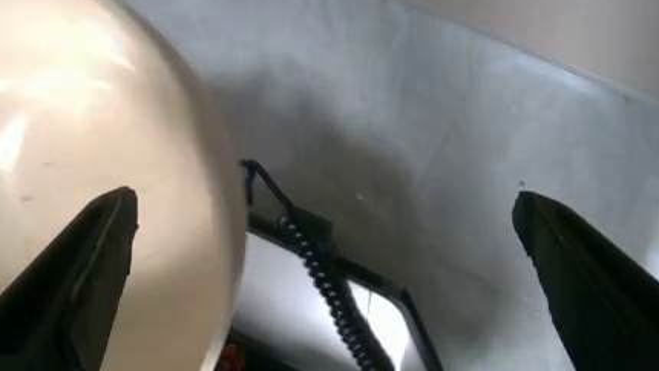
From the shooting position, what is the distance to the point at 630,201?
641mm

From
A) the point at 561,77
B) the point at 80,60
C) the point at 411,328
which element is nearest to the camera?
the point at 80,60

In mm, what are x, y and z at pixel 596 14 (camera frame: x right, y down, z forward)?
(262, -167, 526)

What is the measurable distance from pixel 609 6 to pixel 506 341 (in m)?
0.406

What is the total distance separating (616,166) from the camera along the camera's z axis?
64.1 centimetres

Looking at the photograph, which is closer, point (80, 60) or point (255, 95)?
point (80, 60)

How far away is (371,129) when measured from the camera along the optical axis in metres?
0.674

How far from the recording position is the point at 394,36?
66.6 centimetres

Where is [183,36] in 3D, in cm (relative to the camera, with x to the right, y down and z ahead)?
(-20.3, -20.6, 69.8)

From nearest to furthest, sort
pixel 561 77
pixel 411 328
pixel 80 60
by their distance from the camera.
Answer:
pixel 80 60
pixel 411 328
pixel 561 77

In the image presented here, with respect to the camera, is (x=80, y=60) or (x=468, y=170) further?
(x=468, y=170)

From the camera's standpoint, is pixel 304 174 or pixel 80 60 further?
pixel 304 174

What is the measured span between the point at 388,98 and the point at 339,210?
16.0 cm

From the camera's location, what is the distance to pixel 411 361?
438mm

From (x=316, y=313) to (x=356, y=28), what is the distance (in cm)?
39.6

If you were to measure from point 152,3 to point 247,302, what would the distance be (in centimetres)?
47.2

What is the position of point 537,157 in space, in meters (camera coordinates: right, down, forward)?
(0.257, -0.034, 0.652)

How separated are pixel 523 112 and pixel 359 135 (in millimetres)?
204

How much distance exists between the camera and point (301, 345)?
0.444m

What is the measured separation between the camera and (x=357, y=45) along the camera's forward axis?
0.671m

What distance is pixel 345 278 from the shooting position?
1.425 ft

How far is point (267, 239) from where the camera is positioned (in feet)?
1.434

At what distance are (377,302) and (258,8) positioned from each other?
441 millimetres
